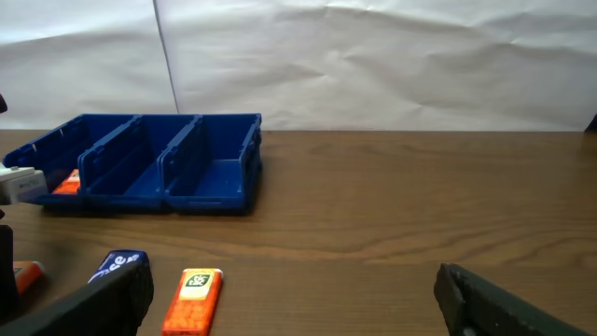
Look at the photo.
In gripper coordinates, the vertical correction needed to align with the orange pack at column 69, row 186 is 14 centimetres down.
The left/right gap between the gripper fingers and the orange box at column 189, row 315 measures 9 centimetres left.
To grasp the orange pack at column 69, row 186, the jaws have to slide left.
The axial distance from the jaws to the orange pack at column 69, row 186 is 28 centimetres.
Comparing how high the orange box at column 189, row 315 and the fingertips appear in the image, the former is lower.
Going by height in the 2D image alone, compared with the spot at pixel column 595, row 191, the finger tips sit lower.
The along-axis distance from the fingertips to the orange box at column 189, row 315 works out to 9 centimetres.
